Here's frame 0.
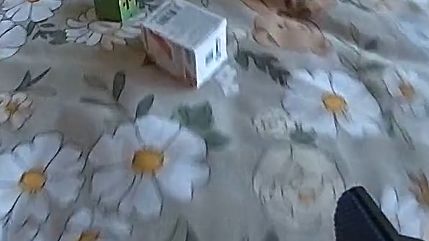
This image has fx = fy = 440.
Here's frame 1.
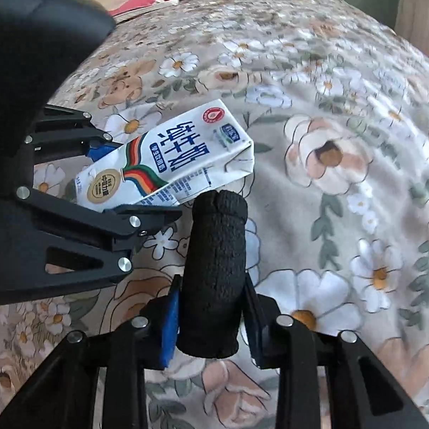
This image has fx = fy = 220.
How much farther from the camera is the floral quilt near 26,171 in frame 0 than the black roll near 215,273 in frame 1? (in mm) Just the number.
211
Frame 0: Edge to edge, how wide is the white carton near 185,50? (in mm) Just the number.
75
